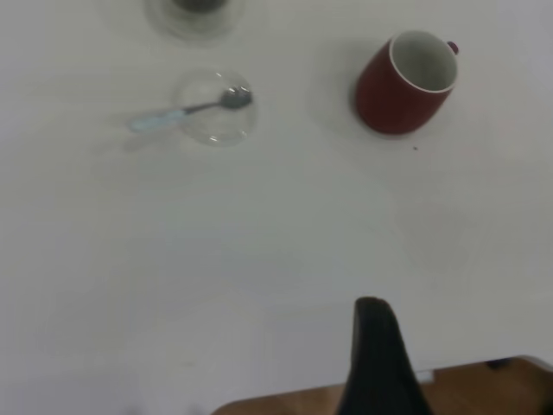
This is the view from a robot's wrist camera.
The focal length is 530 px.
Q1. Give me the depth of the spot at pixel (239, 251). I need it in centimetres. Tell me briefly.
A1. The spot at pixel (239, 251) lies at roughly 50.0 centimetres from the camera.

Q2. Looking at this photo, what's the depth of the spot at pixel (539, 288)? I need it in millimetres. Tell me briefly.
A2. The spot at pixel (539, 288) is at a depth of 581 millimetres.

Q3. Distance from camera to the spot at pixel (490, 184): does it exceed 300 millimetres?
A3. Yes

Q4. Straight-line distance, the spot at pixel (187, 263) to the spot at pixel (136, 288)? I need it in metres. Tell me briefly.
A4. distance from the spot at pixel (187, 263) to the spot at pixel (136, 288) is roughly 0.049 metres

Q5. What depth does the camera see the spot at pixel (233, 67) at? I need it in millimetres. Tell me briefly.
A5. The estimated depth of the spot at pixel (233, 67) from the camera is 574 millimetres.

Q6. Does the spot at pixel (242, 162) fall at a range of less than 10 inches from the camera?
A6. No

